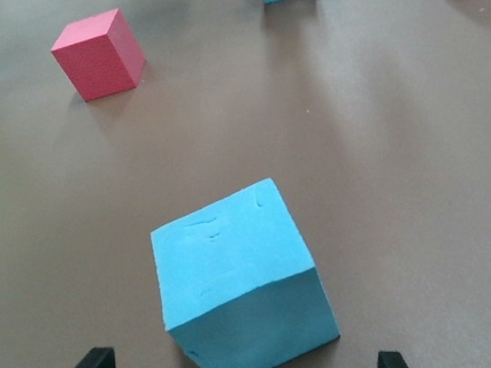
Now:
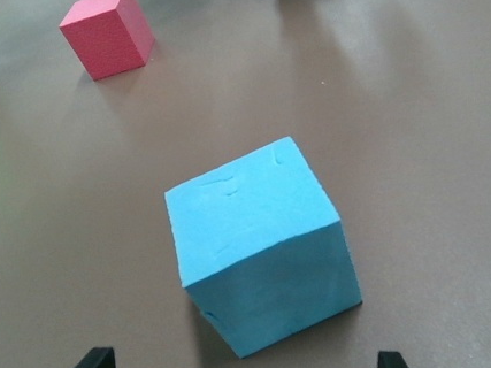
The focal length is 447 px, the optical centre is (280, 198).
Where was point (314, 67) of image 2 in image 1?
[300, 94]
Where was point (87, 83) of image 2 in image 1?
[79, 104]
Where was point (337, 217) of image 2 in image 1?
[312, 264]
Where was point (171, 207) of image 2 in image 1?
[157, 248]
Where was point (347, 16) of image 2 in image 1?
[333, 42]
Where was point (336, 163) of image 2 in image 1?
[318, 195]
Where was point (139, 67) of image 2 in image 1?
[130, 89]
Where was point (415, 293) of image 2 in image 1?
[390, 328]
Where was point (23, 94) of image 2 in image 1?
[15, 114]
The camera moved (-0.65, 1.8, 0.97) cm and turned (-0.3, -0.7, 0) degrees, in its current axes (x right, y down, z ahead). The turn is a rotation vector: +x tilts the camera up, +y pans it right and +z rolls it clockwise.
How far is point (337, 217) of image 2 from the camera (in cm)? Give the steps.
Same point in image 1: (312, 264)
Lens distortion: small
Corrected for the turn = (312, 264) rotated by (0.3, 0.7, 0) degrees = (317, 262)
Shift in y = 262 - 217 = 45 px
Pixels from centre = 262 - 198 = 64 px
Depth = (focal length * move down - pixels from centre * move ahead) / shift = (447 * 1.8 - 64 * 0.97) / 45 = (804.6 - 62.08) / 45 = 742.52 / 45 = 16.5 cm
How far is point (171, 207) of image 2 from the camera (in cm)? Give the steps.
Same point in image 1: (157, 248)
Lens distortion: small
Corrected for the turn = (157, 248) rotated by (0.3, 0.7, 0) degrees = (163, 245)
Shift in y = 245 - 207 = 38 px
Pixels from centre = 245 - 198 = 47 px
Depth = (focal length * move down - pixels from centre * move ahead) / shift = (447 * 1.8 - 47 * 0.97) / 38 = (804.6 - 45.59) / 38 = 759.01 / 38 = 20.0 cm
